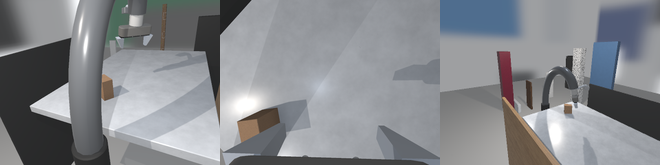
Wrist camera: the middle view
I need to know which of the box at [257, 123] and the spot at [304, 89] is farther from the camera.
The spot at [304, 89]
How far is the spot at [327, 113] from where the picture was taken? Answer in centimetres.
30.1 centimetres
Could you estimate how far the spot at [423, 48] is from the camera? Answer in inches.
10.9 inches
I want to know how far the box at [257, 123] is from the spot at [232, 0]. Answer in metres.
0.581 metres
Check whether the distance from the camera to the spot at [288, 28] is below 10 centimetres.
No
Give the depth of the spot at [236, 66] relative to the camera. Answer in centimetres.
30.5 centimetres
